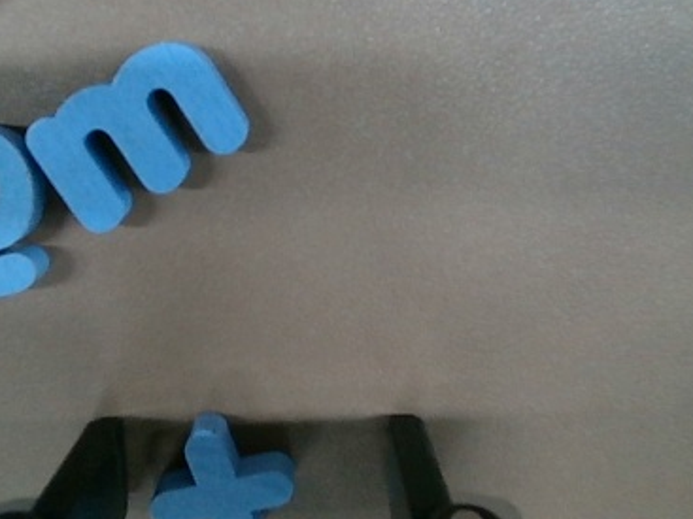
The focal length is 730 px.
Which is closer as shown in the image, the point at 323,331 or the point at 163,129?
the point at 163,129

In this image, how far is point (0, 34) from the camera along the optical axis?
130mm

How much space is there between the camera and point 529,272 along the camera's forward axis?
14.9 centimetres

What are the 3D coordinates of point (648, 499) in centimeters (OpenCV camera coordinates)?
(6.4, 5.1, 16.5)

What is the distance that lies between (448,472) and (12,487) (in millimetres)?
93

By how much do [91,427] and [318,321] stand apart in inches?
2.06

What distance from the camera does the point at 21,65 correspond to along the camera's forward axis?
0.132 meters

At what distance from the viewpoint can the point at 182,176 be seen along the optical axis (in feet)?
0.434

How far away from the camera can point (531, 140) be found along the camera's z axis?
0.464 ft

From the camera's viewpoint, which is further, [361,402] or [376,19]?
[361,402]

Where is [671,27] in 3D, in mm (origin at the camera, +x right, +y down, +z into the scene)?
(61, -44, 137)

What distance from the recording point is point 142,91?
12.7 cm

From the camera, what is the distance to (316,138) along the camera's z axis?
0.456ft

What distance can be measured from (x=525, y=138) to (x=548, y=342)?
0.042m

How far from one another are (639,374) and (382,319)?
0.054 meters

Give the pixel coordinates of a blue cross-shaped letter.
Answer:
[227,485]

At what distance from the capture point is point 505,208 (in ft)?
0.475
